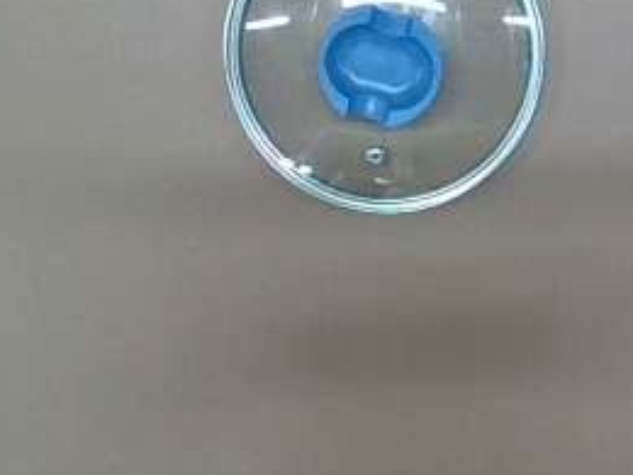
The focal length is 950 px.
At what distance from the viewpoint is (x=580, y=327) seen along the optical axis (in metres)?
0.534

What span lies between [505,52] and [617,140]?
79 millimetres

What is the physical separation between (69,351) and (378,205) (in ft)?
0.676

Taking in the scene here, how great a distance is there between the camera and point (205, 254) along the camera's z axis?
55.2 cm

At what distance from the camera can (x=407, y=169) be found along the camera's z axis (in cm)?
52.3

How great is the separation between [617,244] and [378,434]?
0.597 feet

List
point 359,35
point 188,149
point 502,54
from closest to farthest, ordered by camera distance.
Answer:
point 359,35, point 502,54, point 188,149

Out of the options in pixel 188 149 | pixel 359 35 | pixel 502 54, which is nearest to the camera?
pixel 359 35

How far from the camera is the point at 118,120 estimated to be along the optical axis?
0.537m

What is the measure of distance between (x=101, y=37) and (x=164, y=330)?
169mm

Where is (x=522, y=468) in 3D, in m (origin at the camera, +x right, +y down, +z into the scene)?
(0.125, 0.141, 0.563)

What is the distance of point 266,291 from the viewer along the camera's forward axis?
1.815ft

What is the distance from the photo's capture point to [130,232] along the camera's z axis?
0.554m

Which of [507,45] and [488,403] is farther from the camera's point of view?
[488,403]

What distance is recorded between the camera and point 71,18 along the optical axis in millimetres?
525

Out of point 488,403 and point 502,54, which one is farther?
point 488,403

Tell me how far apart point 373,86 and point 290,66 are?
0.063 metres

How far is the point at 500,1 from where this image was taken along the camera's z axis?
0.491m

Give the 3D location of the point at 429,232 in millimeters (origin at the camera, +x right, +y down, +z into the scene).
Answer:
(65, -3, 531)

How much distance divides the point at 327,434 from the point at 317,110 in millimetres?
195

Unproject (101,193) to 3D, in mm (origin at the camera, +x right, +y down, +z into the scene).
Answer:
(-119, -25, 550)

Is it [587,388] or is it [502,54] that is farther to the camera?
[587,388]

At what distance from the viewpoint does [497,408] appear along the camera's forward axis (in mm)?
555
